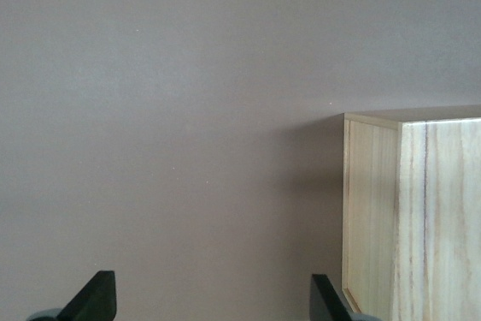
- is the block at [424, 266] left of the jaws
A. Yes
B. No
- B
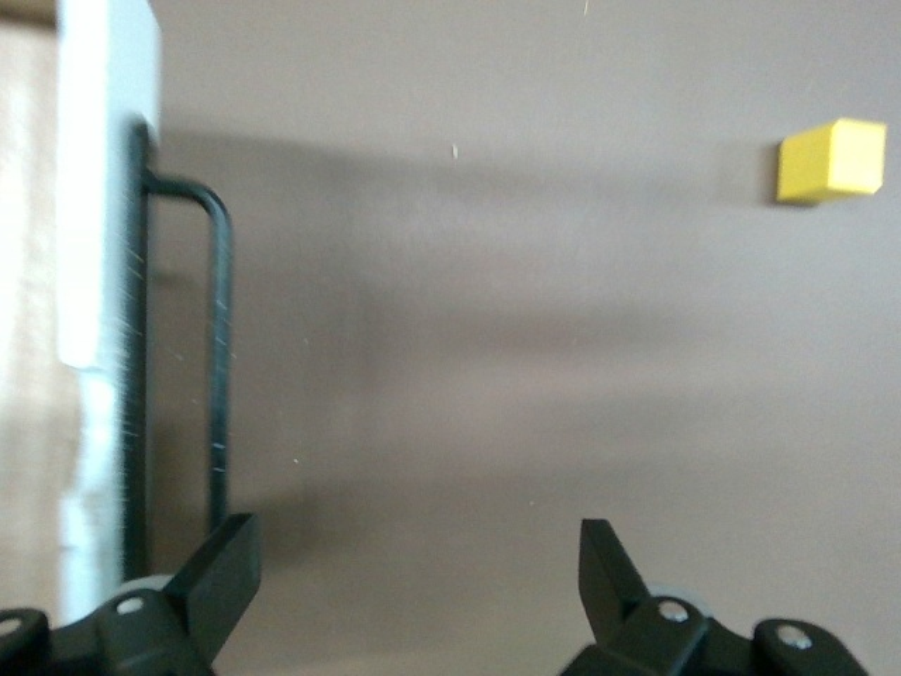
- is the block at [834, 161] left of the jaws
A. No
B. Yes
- A
